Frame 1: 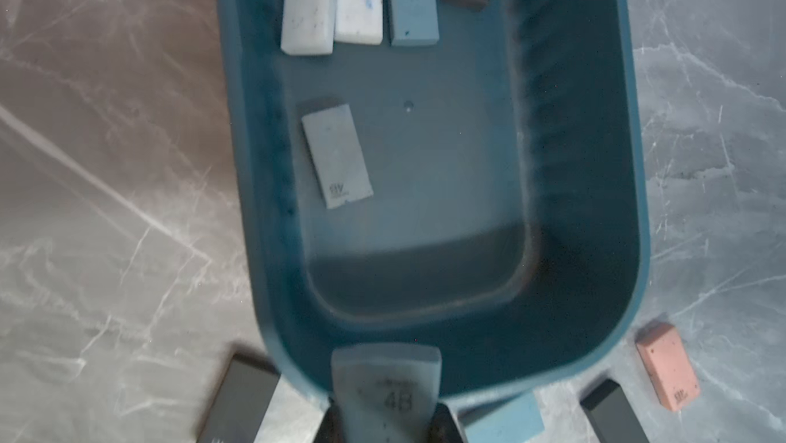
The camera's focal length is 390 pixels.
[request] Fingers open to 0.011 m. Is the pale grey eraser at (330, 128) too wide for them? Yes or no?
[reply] yes
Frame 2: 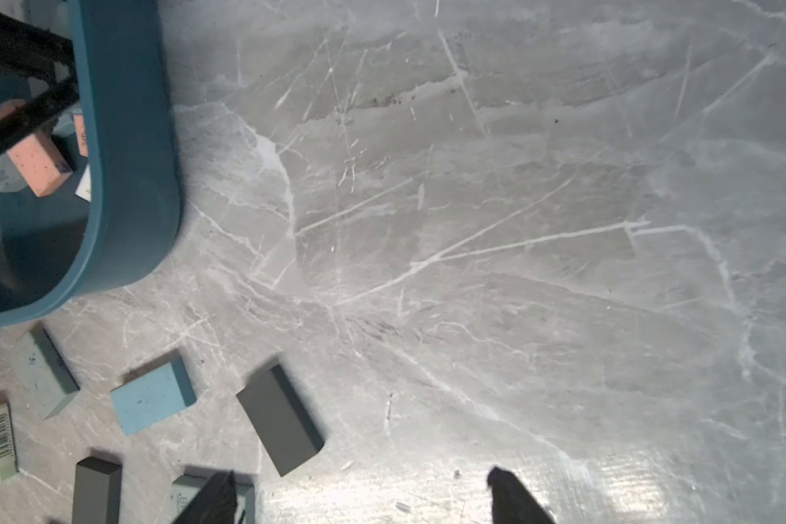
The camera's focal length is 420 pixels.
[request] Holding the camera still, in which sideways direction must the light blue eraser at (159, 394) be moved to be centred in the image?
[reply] right
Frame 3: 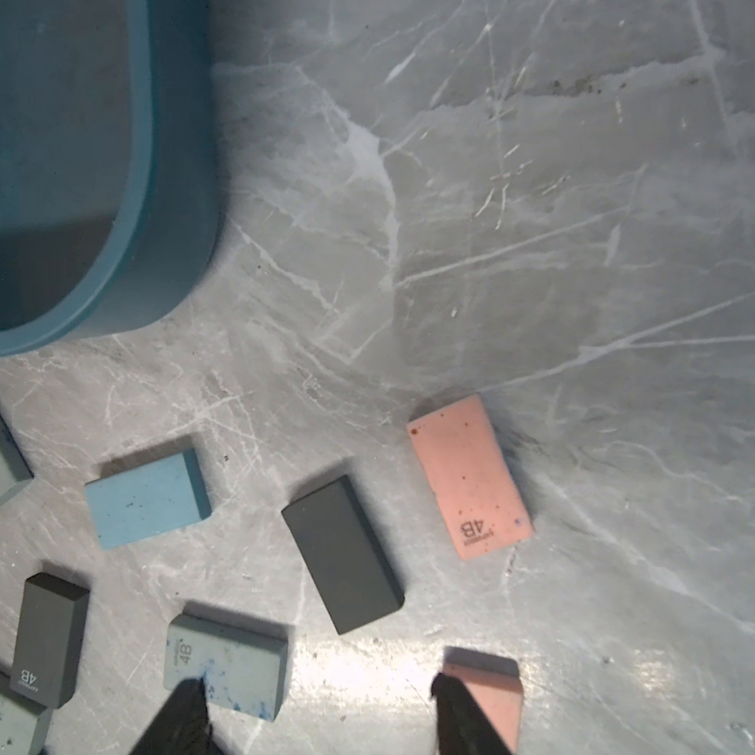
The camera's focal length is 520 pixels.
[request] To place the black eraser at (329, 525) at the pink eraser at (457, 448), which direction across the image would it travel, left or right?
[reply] right
